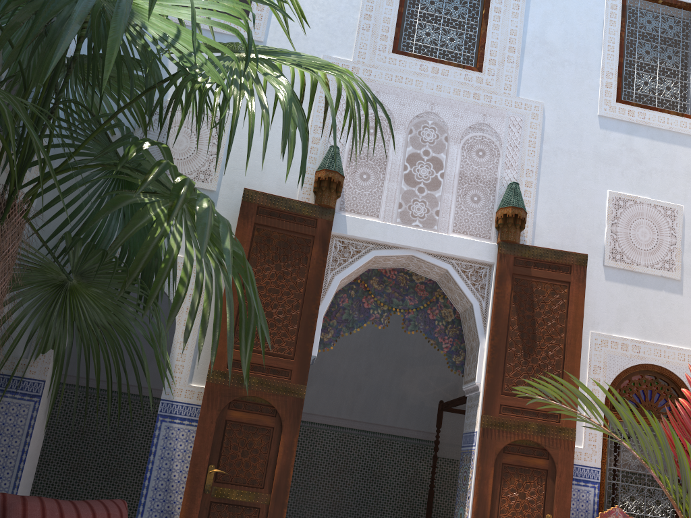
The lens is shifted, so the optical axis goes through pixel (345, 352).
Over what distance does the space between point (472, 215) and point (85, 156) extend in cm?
235

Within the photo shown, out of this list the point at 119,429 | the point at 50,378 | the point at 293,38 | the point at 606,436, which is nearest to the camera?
the point at 50,378

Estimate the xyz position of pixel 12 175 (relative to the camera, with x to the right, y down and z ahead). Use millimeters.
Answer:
(-1243, -662, 2206)

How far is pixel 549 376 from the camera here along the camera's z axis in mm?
3647

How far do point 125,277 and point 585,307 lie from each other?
2829 millimetres

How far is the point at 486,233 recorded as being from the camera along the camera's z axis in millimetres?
3880

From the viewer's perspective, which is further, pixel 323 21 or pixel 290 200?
pixel 323 21

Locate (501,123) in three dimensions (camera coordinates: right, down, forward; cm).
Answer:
(106, -157, 405)

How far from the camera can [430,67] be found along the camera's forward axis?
4.06 m

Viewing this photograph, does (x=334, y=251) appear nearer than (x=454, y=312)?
Yes

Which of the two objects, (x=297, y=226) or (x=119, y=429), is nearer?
(x=297, y=226)

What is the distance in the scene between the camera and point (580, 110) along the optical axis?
13.6ft

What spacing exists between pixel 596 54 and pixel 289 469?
3.64 m

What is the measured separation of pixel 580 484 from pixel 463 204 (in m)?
1.93

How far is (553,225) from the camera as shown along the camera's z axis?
3.96 m

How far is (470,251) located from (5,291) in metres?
2.66

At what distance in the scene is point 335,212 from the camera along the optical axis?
378cm

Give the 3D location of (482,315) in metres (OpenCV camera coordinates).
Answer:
(0.88, -0.24, 3.79)

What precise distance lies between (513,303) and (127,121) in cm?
269

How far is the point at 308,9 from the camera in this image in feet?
13.2

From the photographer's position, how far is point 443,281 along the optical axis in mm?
3977

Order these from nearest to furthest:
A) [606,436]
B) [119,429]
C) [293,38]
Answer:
[606,436] → [293,38] → [119,429]

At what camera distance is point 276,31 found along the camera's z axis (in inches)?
156
